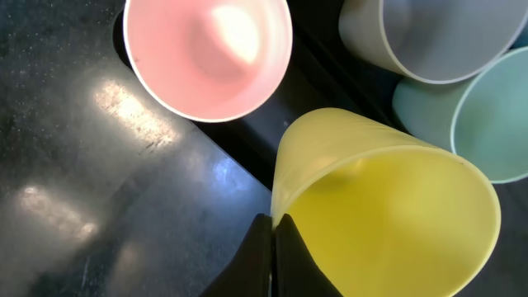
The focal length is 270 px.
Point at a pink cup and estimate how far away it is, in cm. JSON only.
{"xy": [209, 45], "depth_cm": 19.7}
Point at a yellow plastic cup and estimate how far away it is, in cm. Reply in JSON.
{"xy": [389, 202], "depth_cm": 13.2}
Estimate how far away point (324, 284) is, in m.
0.061
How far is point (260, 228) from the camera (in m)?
0.085
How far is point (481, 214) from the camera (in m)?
0.093
